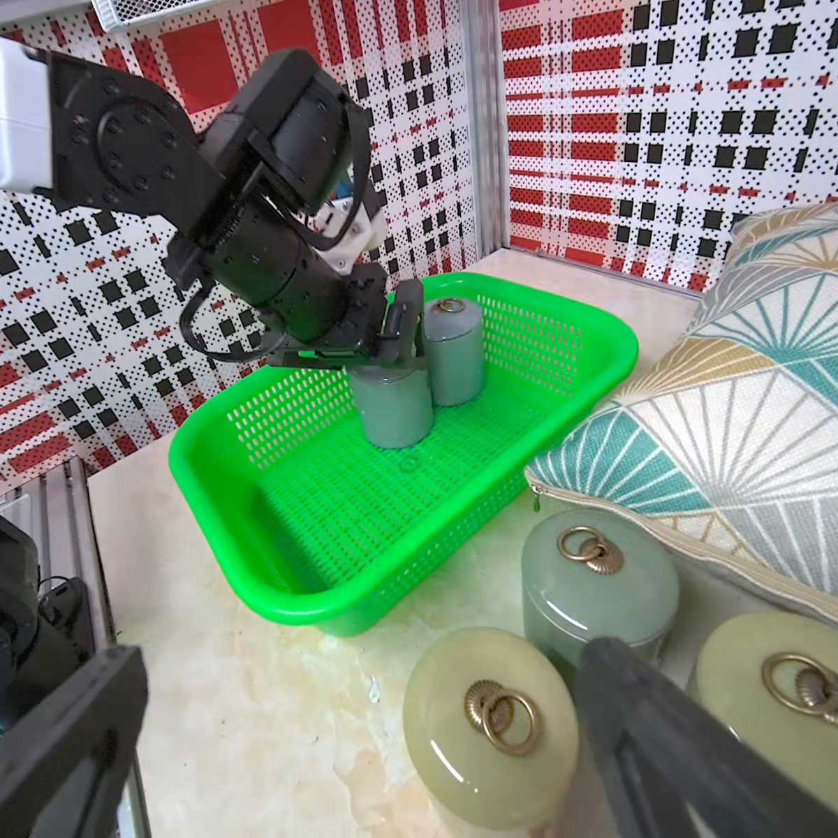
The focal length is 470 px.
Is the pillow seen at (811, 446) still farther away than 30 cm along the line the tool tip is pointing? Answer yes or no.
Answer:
No.
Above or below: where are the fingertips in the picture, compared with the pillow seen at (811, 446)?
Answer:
Below.
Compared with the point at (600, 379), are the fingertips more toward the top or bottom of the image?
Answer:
Bottom.
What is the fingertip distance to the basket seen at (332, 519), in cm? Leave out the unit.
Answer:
34.9
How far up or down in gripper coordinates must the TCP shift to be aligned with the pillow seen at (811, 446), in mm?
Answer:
down: 29
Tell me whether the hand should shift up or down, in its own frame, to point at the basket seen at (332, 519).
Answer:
down
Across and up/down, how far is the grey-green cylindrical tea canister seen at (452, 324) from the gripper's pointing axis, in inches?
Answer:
right: 3.8, down: 2.0
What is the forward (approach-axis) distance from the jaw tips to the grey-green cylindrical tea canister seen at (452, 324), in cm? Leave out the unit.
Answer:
40.0
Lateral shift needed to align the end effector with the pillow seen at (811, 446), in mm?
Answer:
right: 223
